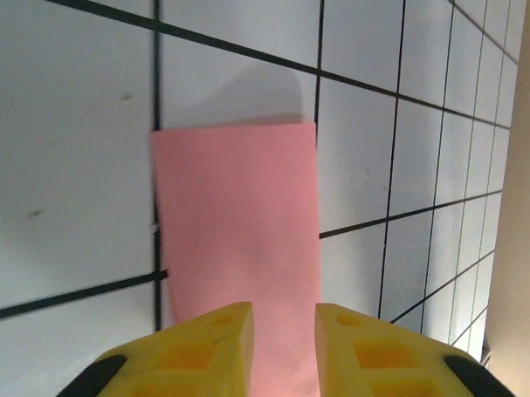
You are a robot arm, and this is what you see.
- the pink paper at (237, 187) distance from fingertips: 87 mm
